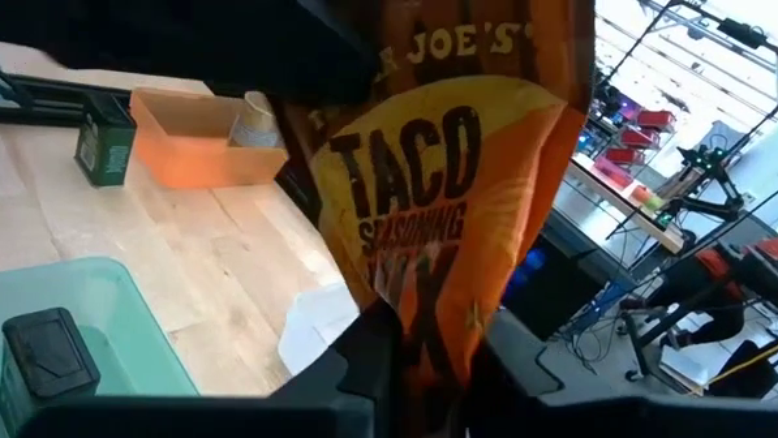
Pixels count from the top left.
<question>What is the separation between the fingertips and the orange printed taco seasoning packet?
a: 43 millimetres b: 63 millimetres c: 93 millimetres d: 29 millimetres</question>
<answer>a: 43 millimetres</answer>
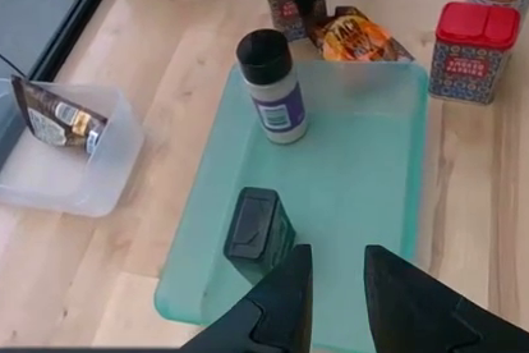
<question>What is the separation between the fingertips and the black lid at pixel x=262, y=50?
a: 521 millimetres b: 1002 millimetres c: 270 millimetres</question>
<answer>c: 270 millimetres</answer>
